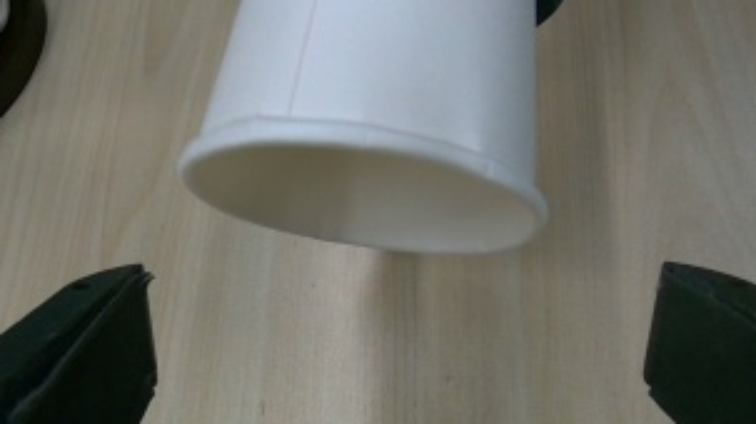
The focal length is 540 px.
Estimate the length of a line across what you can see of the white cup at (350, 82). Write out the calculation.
Physical size ≈ 5.5 cm
Endpoints: (221, 68), (536, 104)
Apparent size = √((536 − 221)² + (104 − 68)²) = 317 px
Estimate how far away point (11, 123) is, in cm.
24.0
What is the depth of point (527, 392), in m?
0.150
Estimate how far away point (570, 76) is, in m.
0.176
